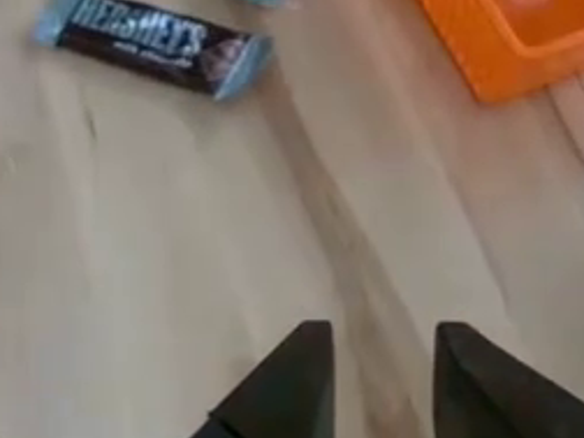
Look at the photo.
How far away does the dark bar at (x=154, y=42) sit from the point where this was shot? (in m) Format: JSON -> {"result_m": 0.288}
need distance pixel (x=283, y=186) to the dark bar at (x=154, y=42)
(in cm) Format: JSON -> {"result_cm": 7.4}
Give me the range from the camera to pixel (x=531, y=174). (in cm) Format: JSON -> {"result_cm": 28.2}
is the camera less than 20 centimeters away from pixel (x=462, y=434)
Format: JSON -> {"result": true}
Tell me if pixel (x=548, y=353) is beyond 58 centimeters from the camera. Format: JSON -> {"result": false}
